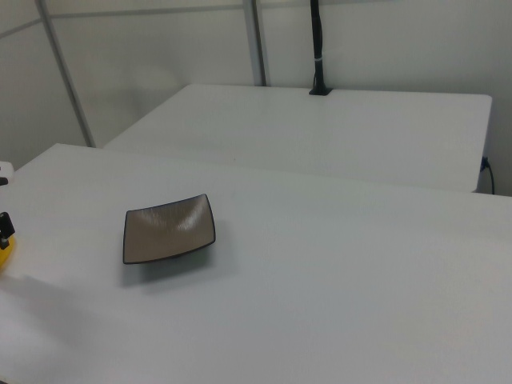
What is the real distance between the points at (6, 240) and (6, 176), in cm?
17.2
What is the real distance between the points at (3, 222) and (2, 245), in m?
0.08
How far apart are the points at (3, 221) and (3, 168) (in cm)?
12.1
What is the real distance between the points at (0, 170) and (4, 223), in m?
0.13
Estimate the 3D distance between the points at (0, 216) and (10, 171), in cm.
10.6
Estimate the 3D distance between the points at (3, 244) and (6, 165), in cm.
19.5
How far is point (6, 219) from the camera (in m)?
1.11
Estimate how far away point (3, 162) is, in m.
1.10
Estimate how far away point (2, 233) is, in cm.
111.2
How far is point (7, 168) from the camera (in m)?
1.08
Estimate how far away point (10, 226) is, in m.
1.12
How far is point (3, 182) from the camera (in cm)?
106.8
